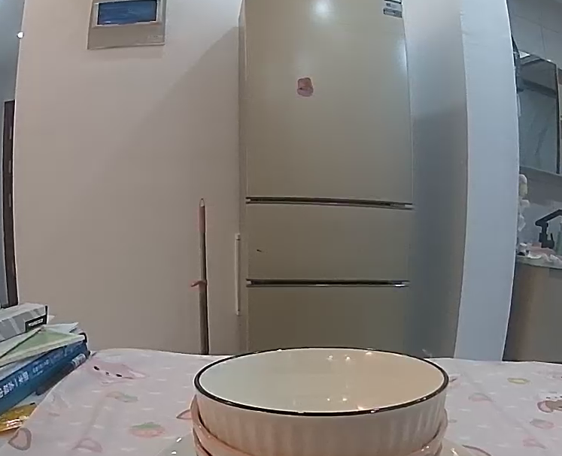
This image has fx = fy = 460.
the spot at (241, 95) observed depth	140.7 centimeters
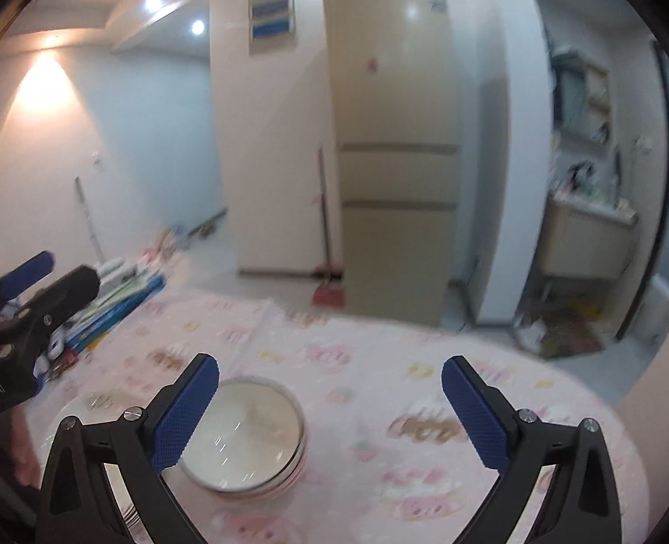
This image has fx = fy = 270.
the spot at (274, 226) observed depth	180.4 centimeters
